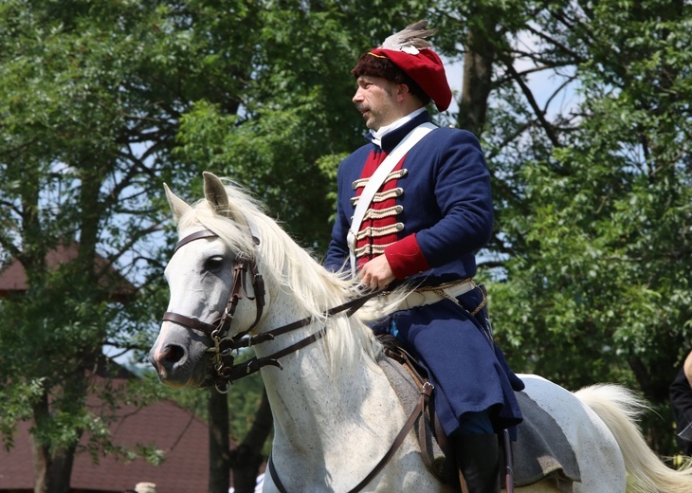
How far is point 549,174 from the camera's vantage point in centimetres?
2739

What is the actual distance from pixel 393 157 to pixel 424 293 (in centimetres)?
74

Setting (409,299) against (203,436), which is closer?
(409,299)

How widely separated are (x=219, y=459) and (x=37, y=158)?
24.9 ft

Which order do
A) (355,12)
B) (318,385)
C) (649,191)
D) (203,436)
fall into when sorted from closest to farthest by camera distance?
(318,385)
(649,191)
(355,12)
(203,436)

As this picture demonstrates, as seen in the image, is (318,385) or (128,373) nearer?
(318,385)

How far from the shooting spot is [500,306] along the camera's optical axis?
25.8 metres

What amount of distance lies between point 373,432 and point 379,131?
1905 mm

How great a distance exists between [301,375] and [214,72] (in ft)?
77.0

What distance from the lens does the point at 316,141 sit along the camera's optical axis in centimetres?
2870

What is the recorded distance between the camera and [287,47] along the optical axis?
29484mm

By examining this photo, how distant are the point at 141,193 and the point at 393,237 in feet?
86.2

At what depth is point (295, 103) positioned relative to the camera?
29016mm

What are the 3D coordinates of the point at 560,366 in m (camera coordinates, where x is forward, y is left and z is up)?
(28.97, -2.95, -1.65)

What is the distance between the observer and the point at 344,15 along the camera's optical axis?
29.5 meters

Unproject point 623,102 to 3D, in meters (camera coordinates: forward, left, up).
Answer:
(26.66, -3.50, 1.81)

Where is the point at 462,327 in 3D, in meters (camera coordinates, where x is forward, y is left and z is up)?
(9.57, -0.53, -0.37)

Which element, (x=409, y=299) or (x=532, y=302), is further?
(x=532, y=302)

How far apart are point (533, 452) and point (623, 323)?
14854mm

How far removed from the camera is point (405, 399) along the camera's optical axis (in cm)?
929

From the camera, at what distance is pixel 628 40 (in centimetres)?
2725

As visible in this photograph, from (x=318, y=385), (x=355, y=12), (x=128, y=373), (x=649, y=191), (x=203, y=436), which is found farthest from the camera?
(x=203, y=436)

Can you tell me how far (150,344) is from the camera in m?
32.1
